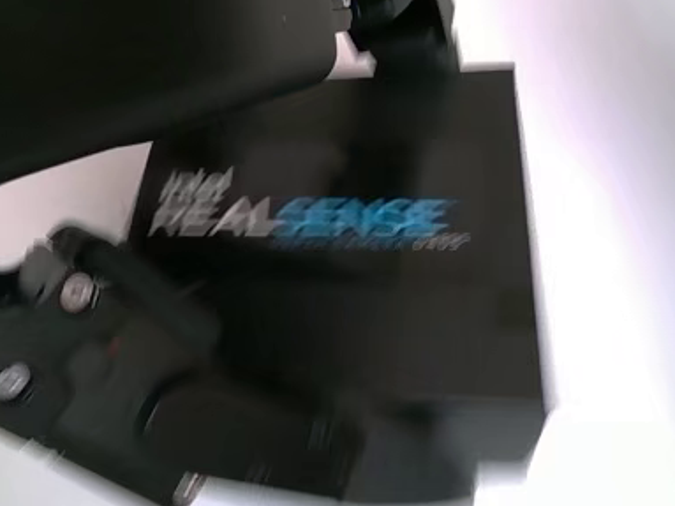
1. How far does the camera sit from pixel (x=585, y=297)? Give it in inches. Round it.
8 inches.
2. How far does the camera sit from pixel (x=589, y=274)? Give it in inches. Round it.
8 inches.
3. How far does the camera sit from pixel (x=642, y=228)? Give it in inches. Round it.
9 inches.
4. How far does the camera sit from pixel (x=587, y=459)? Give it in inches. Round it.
8 inches.
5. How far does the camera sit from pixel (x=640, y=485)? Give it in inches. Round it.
8 inches.
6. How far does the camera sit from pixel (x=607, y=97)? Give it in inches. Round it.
9 inches.
